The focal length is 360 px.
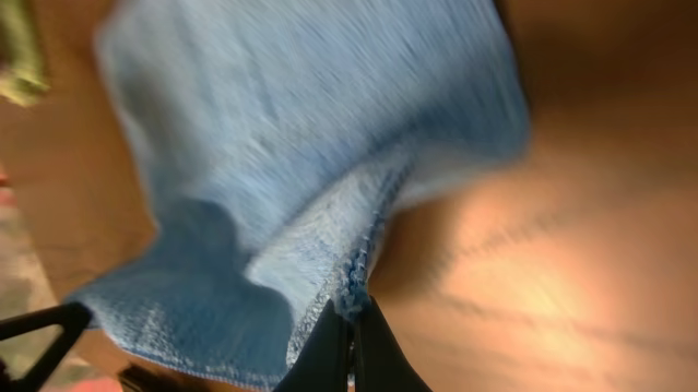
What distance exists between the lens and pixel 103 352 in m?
0.617

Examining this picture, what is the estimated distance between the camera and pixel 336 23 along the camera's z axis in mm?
161

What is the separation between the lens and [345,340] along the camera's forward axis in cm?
7.1

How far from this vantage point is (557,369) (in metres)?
0.147

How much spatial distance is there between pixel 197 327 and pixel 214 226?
74mm

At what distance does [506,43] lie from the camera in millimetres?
124

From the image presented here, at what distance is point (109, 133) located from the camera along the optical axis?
344 millimetres

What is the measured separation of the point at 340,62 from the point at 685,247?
0.146 m

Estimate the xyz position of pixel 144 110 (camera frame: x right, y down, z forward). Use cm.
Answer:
(-16.9, -7.0, 28.9)

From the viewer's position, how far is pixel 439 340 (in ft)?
0.585

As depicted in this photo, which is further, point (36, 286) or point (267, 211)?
point (36, 286)

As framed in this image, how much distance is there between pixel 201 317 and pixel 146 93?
0.181m

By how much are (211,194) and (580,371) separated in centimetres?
23.8

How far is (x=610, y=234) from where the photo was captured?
12.2 cm

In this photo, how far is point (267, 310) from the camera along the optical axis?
0.766ft

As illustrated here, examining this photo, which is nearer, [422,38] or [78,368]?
[422,38]

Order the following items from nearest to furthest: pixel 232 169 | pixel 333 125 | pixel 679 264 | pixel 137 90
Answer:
pixel 679 264 → pixel 333 125 → pixel 232 169 → pixel 137 90

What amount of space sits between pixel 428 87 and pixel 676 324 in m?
0.119

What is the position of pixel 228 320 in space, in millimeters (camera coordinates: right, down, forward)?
(-78, 81, 228)

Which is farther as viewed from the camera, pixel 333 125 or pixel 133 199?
pixel 133 199

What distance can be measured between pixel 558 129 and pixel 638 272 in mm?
56

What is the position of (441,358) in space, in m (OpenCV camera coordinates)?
(0.047, 0.083, 0.181)

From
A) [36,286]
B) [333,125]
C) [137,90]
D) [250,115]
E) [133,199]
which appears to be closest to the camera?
[333,125]
